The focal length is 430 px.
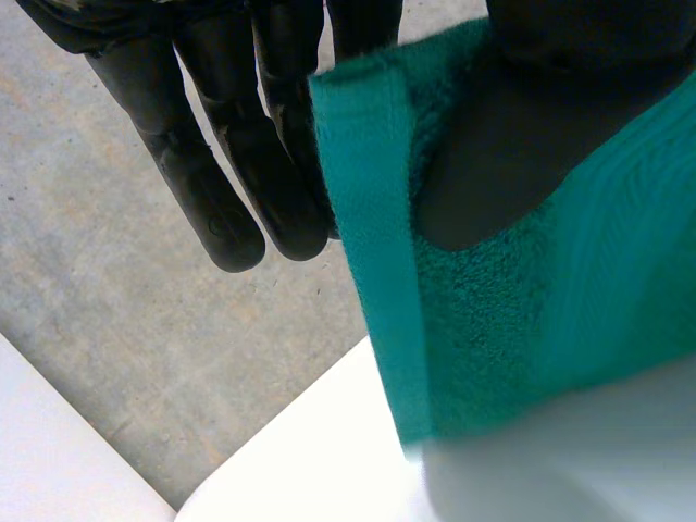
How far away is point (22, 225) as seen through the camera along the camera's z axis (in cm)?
57.5

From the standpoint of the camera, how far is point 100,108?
0.590m

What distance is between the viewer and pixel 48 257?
58.1cm

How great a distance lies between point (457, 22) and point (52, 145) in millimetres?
630

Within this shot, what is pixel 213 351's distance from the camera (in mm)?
619

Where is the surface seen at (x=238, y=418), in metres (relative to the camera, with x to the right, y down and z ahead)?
(-0.162, 0.226, 0.626)

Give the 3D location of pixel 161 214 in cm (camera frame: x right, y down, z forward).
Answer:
(-26.7, -7.1, 60.5)

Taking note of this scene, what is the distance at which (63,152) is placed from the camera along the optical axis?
22.94 inches

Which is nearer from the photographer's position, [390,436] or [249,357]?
[390,436]

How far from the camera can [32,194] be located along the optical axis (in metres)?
0.577

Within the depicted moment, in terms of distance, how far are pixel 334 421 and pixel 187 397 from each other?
261mm

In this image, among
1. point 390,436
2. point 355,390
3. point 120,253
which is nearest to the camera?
point 390,436

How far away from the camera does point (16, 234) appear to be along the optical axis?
574mm

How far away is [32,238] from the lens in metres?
0.577

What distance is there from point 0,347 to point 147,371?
7.03 inches

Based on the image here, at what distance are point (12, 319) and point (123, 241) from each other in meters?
0.177

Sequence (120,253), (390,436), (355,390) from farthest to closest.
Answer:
(120,253), (355,390), (390,436)

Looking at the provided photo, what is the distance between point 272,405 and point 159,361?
17.4cm

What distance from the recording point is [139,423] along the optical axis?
0.603 meters

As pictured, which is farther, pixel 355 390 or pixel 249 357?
pixel 249 357

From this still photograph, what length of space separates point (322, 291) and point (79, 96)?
43.5 centimetres

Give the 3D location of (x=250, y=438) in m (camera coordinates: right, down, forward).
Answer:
(-0.145, 0.257, 0.628)

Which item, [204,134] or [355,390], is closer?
[355,390]
